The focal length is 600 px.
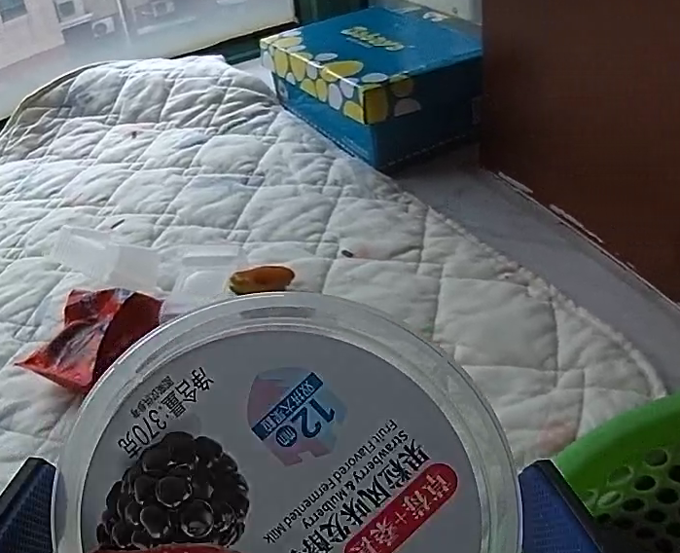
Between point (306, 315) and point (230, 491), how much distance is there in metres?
0.039

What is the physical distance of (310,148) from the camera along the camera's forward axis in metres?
0.565

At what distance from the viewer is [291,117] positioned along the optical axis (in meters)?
0.633

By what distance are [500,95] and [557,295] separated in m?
0.175

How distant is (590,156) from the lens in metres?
0.398

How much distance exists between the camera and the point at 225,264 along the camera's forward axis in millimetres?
442

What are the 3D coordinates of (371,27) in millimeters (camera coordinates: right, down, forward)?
(37, -266, 604)

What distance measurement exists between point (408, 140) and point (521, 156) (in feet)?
0.338

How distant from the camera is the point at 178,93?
0.667 metres

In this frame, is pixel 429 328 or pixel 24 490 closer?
pixel 24 490

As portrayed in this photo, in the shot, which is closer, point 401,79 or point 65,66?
point 401,79

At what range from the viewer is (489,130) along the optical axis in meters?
0.492

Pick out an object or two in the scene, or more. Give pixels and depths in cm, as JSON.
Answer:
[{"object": "round yogurt lid", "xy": [285, 539], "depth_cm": 10.5}]

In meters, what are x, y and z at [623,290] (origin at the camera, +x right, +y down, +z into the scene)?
(0.198, 0.008, 0.386)

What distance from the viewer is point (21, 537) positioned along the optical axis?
8.6 centimetres

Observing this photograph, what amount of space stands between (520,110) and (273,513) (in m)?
0.411

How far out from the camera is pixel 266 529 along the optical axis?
10.6cm
